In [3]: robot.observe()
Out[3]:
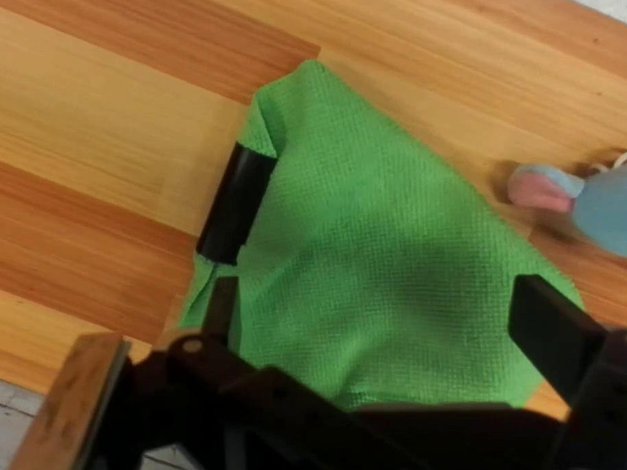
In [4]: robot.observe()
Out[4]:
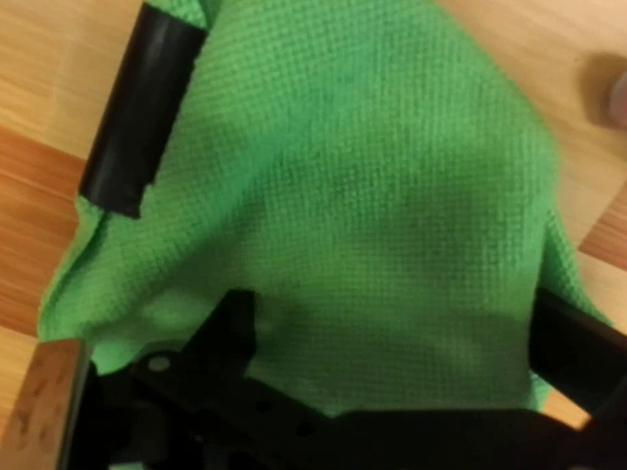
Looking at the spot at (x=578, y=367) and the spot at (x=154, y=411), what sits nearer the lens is the spot at (x=154, y=411).
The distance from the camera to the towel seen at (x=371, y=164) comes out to 13.5 cm.
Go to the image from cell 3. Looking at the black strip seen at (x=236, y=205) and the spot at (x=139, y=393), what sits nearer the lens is the spot at (x=139, y=393).
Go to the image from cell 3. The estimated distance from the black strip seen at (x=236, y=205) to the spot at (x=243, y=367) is 11.4 cm.
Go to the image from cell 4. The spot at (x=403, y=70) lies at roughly 12.8 cm from the camera.
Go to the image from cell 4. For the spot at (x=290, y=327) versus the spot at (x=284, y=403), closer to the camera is the spot at (x=284, y=403).
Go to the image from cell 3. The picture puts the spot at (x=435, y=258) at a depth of 20.3 cm.
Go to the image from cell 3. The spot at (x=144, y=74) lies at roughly 22.5 cm from the camera.
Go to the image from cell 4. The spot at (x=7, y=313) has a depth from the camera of 16.7 cm.
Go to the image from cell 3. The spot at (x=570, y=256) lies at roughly 23.6 cm from the camera.
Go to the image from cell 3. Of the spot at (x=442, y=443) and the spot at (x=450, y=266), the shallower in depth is the spot at (x=442, y=443).
